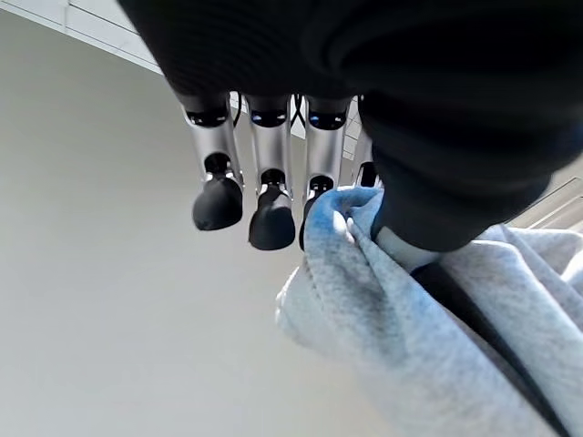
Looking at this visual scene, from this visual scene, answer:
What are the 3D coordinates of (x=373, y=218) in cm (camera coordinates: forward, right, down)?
(9.7, 2.6, -0.6)

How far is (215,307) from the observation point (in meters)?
0.542

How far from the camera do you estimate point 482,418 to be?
0.227ft

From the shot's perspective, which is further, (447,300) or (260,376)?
(260,376)

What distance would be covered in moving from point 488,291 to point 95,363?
51.1cm

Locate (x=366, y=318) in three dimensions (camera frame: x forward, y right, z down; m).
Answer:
(0.084, 0.020, 0.024)

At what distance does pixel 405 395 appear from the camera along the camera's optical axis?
78 mm

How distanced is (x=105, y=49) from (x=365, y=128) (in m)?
0.908

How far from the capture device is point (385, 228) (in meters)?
0.086

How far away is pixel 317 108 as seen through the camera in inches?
4.99

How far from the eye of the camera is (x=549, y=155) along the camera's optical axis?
51 mm

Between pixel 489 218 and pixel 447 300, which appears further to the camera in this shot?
pixel 447 300

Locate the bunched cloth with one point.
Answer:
[363,274]

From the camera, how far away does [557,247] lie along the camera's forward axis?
4.52 inches

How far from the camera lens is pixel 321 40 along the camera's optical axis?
54 millimetres

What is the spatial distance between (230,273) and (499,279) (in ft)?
1.807

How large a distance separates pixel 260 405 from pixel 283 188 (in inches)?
18.62

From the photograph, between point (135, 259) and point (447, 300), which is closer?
point (447, 300)
